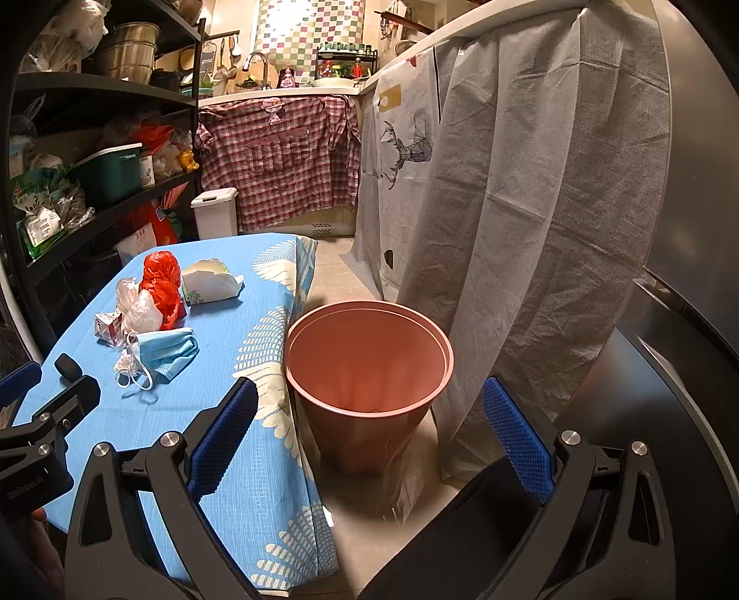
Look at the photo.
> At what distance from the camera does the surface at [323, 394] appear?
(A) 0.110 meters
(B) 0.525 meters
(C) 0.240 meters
B
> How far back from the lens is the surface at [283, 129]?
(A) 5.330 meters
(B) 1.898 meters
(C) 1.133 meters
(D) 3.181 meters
C
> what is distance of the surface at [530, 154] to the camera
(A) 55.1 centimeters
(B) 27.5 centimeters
B
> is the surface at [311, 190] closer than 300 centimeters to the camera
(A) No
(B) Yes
B
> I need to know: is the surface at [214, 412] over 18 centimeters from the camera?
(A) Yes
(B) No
B
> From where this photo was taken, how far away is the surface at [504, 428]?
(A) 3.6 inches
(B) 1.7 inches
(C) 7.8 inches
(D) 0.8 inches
A
